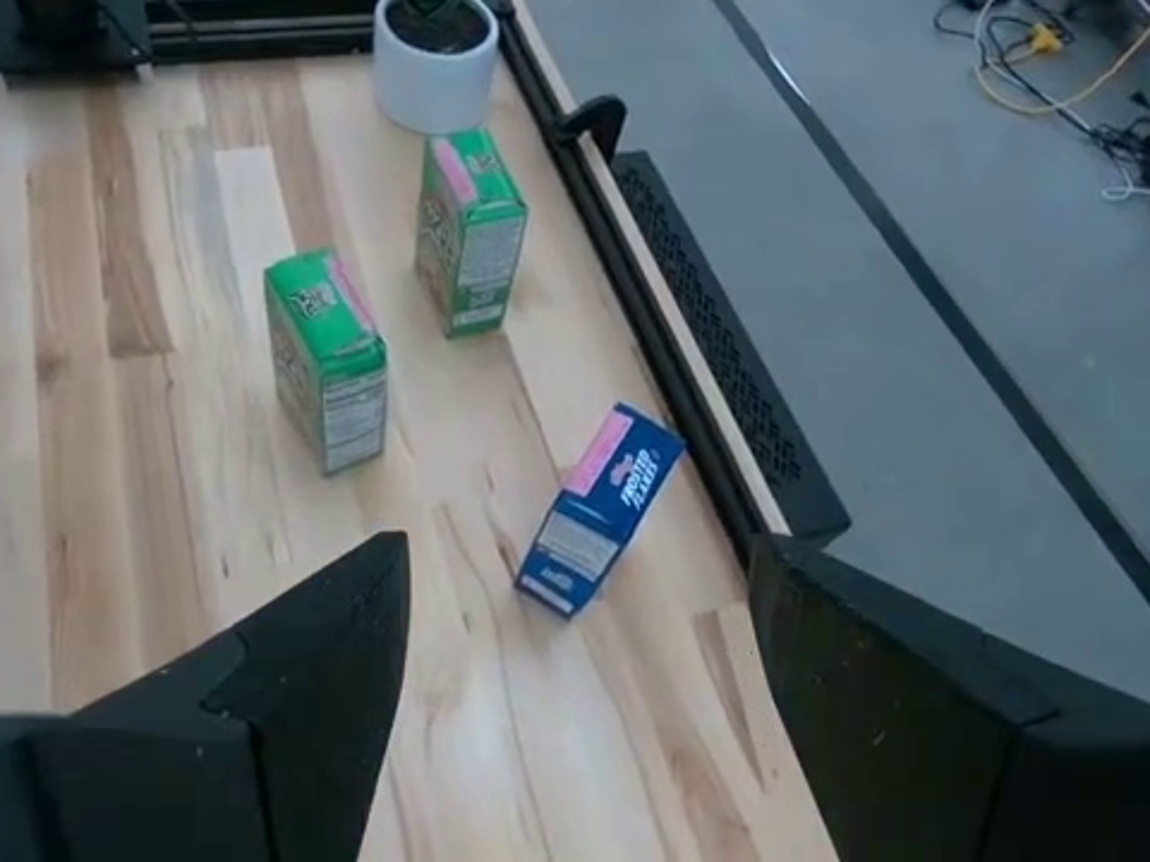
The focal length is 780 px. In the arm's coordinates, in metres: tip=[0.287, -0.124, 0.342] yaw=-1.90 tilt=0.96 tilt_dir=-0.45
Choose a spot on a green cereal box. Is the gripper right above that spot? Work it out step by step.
Green cereal box: at (324, 338)
Spot straight below the gripper: (422, 847)
Error right in the image ≈ -0.072 m
Error up in the image ≈ 0.213 m
Image right, in the arm's axes = (cos(yaw), sin(yaw)) = (cos(-1.90), sin(-1.90)) = (-0.323, -0.946)
Image up, in the arm's axes = (-sin(yaw), cos(yaw)) = (0.946, -0.323)
Move = error right × image right + error up × image up = -0.072 × (-0.323, -0.946) + 0.213 × (0.946, -0.323) = (0.225, -0.001) m
Goal = tip + move = (0.287, -0.124) + (0.225, -0.001) = (0.512, -0.125) m
Distance to move = √(0.225² + (-0.001)²) = 0.225 m
Lined up (within 0.02 m)? 0.225 ≥ 0.02, so no
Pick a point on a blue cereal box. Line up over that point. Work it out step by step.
Blue cereal box: at (616, 477)
Spot straight below the gripper: (422, 847)
Error right in the image ≈ 0.077 m
Error up in the image ≈ 0.150 m
Image right, in the arm's axes = (cos(yaw), sin(yaw)) = (cos(-1.90), sin(-1.90)) = (-0.323, -0.946)
Image up, in the arm's axes = (-sin(yaw), cos(yaw)) = (0.946, -0.323)
Move = error right × image right + error up × image up = 0.077 × (-0.323, -0.946) + 0.150 × (0.946, -0.323) = (0.117, -0.121) m
Goal = tip + move = (0.287, -0.124) + (0.117, -0.121) = (0.404, -0.245) m
Distance to move = √(0.117² + (-0.121)²) = 0.168 m
Already lined up (within 0.02 m)? 0.168 ≥ 0.02, so no
